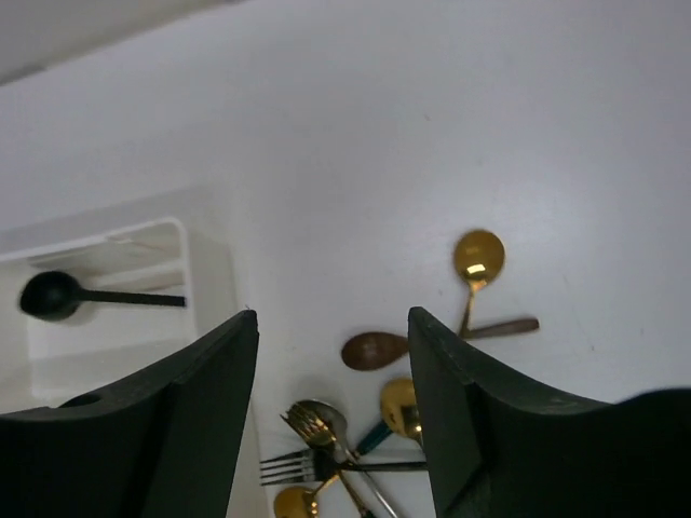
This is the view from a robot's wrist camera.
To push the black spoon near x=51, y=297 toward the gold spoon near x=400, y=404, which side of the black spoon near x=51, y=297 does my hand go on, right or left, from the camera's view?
left

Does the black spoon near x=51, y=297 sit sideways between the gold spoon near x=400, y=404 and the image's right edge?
no

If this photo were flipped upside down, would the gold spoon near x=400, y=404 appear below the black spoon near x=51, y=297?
no

